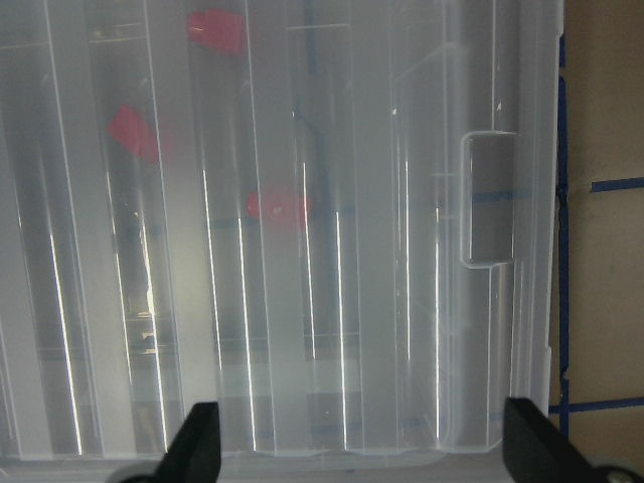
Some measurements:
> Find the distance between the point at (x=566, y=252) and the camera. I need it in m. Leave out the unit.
0.474
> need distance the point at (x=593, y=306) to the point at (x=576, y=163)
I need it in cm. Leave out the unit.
15.0
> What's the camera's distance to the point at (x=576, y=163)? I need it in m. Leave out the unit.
0.460
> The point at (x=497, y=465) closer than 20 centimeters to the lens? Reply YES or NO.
NO
